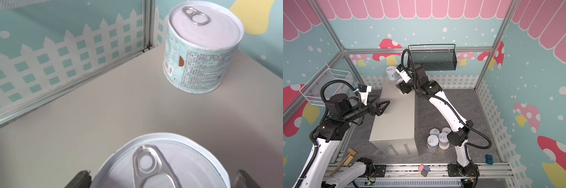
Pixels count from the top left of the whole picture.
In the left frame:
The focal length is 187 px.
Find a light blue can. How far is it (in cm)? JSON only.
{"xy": [201, 49], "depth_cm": 16.2}
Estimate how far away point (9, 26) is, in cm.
47.5
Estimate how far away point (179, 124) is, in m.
0.18
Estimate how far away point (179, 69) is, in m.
0.19
